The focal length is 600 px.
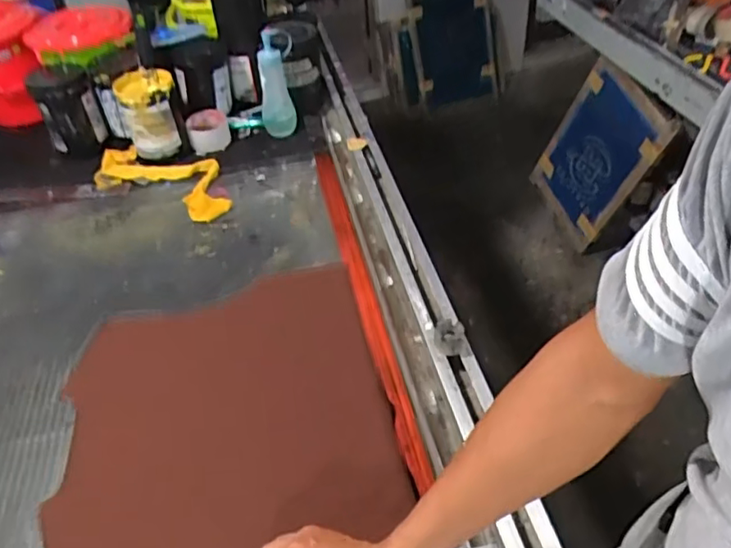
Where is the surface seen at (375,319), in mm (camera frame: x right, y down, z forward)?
(19, 85, 1115)

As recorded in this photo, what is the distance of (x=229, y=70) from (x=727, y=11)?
105.7 centimetres

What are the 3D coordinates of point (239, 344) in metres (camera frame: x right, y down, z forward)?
(-0.170, 0.095, 0.816)

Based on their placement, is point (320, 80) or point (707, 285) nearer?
point (707, 285)

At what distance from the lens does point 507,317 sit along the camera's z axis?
1872 millimetres

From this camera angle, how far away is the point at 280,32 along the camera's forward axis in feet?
3.562

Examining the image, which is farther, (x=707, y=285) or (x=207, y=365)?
(x=207, y=365)

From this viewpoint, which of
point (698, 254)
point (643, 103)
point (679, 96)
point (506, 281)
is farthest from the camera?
point (506, 281)

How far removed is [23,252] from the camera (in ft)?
3.056

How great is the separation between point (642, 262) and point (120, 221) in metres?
0.855

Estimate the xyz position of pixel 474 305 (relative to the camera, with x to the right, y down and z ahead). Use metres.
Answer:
(0.340, 0.099, 1.869)

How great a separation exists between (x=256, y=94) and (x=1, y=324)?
651mm

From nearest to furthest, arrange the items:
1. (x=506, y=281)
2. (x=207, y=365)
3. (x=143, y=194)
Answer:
(x=207, y=365)
(x=143, y=194)
(x=506, y=281)

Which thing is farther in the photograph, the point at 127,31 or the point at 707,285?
the point at 127,31

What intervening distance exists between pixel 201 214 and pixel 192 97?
0.287 m

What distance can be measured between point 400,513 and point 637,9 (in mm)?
1230

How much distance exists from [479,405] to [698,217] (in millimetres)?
445

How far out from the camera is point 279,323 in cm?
82.6

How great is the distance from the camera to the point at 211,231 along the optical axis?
0.960 meters

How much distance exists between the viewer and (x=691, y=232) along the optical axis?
1.032 ft

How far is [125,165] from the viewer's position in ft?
3.553

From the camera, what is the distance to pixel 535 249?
1.927 meters

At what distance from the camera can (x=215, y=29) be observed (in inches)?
44.72
